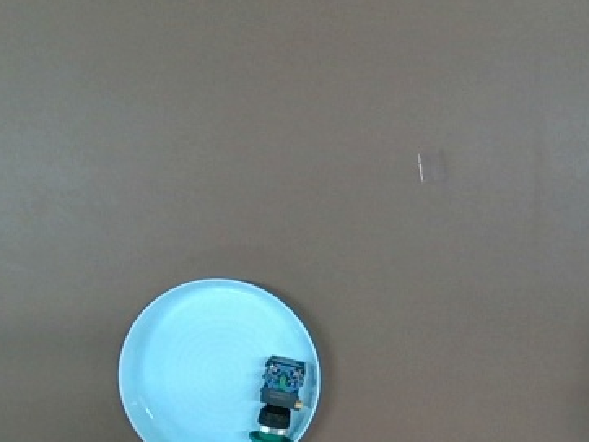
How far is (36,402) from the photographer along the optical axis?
0.61 meters

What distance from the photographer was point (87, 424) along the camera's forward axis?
60.2 cm

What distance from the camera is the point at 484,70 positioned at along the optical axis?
56.7cm

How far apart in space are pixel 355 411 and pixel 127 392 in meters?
0.21

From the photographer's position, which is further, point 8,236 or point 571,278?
point 8,236

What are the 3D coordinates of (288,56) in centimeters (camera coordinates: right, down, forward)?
(-0.4, -14.7, 58.5)

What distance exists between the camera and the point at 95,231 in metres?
0.60

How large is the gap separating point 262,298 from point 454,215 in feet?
0.62

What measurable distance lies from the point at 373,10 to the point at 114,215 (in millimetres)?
299

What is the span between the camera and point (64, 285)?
606mm

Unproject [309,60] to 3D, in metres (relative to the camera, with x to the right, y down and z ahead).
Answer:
(0.015, -0.143, 0.583)

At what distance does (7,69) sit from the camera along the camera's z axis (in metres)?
0.61

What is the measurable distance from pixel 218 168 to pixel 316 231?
0.348ft

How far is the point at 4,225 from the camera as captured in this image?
2.006 ft

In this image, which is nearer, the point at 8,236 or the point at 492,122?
the point at 492,122

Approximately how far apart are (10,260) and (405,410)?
1.297 feet

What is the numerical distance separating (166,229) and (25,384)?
0.20 m

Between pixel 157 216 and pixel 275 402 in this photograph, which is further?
pixel 157 216

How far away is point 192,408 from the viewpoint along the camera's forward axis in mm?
587

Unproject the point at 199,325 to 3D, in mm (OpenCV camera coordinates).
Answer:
(-88, 98, 589)

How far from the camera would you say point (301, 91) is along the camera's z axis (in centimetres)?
58.3
